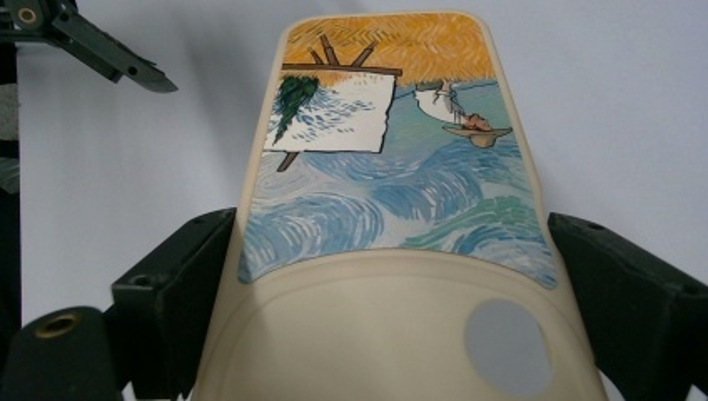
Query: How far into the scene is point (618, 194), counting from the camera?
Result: About 19.3 cm from the camera.
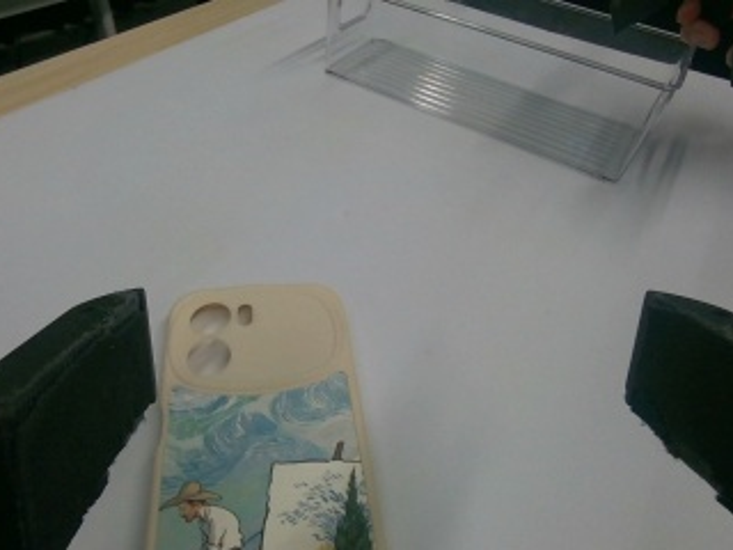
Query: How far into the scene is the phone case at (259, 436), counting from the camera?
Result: About 19.1 cm from the camera.
